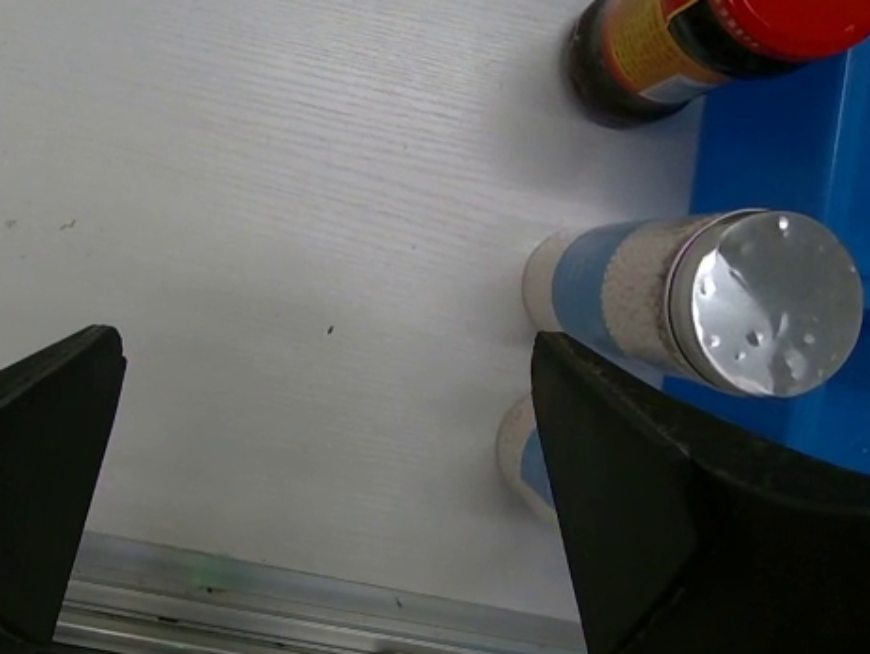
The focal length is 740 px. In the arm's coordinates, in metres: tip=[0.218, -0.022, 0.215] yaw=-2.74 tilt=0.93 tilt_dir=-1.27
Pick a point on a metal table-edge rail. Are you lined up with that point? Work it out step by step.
Metal table-edge rail: at (273, 628)
Spot straight below the gripper: (286, 313)
Gap right in the image ≈ -0.006 m
Gap up in the image ≈ -0.155 m
Image right, in the arm's axes = (cos(yaw), sin(yaw)) = (cos(-2.74), sin(-2.74)) = (-0.920, -0.391)
Image up, in the arm's axes = (-sin(yaw), cos(yaw)) = (0.391, -0.920)
Move = gap right × image right + gap up × image up = -0.006 × (-0.920, -0.391) + (-0.155) × (0.391, -0.920) = (-0.055, 0.145) m
Target = tip + move = (0.218, -0.022) + (-0.055, 0.145) = (0.163, 0.123) m
Length of the move = √((-0.055)² + 0.145²) = 0.155 m
Lined up (within 0.02 m)? 0.155 ≥ 0.02, so no
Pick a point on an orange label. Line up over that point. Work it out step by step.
Orange label: at (646, 57)
Spot straight below the gripper: (286, 313)
Gap right in the image ≈ 0.141 m
Gap up in the image ≈ 0.104 m
Image right, in the arm's axes = (cos(yaw), sin(yaw)) = (cos(-2.74), sin(-2.74)) = (-0.920, -0.391)
Image up, in the arm's axes = (-sin(yaw), cos(yaw)) = (0.391, -0.920)
Move = gap right × image right + gap up × image up = 0.141 × (-0.920, -0.391) + 0.104 × (0.391, -0.920) = (-0.089, -0.151) m
Target = tip + move = (0.218, -0.022) + (-0.089, -0.151) = (0.129, -0.173) m
Length of the move = √((-0.089)² + (-0.151)²) = 0.175 m
Lined up before the move (within 0.02 m)? 0.175 ≥ 0.02, so no
